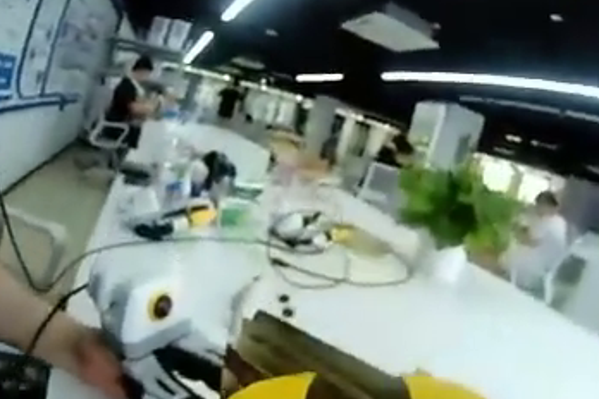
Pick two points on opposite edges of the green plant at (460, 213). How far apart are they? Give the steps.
Actual size ~ 20.9 cm
Endpoints: (460, 167), (460, 245)
Size in the image = 245 - 167 = 78 px
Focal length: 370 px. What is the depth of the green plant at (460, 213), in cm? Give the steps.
Distance = focal length * actual size / size in the image = 370 * 20.9 / 78 = 99.1 cm
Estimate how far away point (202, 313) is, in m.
0.499
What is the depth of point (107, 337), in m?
0.258
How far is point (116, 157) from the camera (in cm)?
349.7
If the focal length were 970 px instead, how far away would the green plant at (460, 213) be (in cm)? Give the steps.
Distance = focal length * actual size / size in the image = 970 * 20.9 / 78 = 259.9 cm
